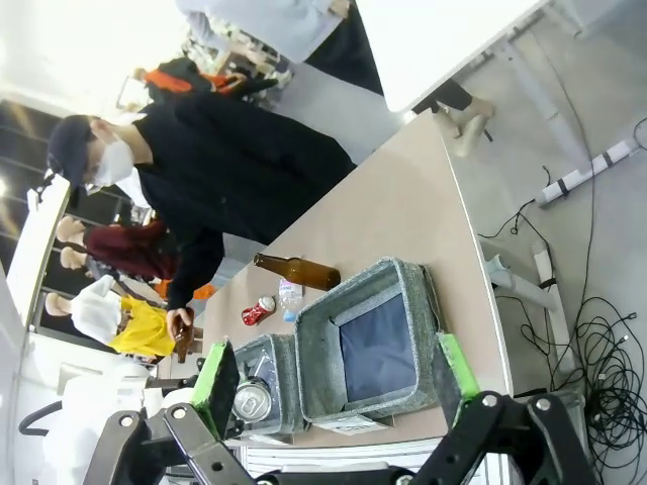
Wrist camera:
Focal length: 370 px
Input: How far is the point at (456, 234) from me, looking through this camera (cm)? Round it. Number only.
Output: 57
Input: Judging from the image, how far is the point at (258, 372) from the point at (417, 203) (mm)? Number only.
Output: 616
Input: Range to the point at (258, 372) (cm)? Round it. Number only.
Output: 95
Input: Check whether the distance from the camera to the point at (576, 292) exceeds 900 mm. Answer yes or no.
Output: yes
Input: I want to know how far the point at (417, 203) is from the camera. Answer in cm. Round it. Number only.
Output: 66
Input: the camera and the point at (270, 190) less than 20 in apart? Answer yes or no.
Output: no
